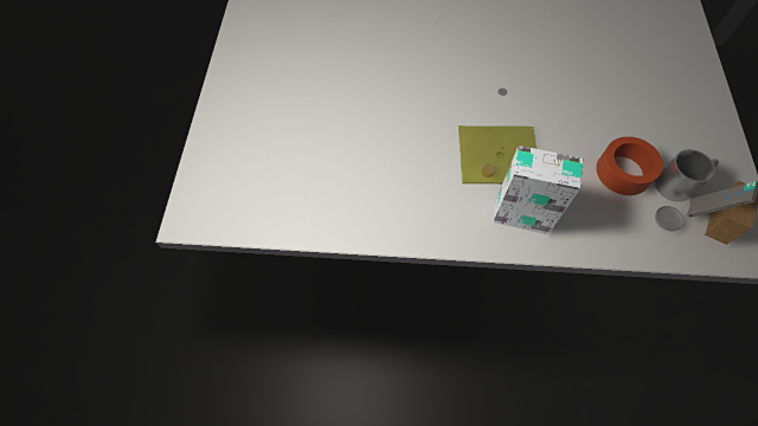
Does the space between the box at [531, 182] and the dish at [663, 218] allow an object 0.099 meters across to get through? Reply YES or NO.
YES.
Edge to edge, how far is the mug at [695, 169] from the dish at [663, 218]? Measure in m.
Around 0.020 meters.
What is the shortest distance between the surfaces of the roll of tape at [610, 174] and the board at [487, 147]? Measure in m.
Around 0.117 meters.
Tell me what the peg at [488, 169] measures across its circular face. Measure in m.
Around 0.025 meters.
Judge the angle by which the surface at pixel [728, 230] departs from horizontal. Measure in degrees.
Around 90 deg.
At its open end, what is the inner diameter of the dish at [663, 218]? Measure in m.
Around 0.050 meters.
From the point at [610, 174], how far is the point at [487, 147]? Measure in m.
Around 0.242 meters.
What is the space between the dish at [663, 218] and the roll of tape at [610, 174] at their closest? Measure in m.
Around 0.044 meters.
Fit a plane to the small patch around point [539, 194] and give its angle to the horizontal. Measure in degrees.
Around 90 deg.
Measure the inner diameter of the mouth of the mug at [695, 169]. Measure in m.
Around 0.066 meters.
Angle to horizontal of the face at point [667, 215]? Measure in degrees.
Around 2 deg.
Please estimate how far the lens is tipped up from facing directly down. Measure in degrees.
Around 27 deg.
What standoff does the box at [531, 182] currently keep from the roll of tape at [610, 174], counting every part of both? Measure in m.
Around 0.125 meters.
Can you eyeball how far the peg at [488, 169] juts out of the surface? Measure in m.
Around 0.012 meters.
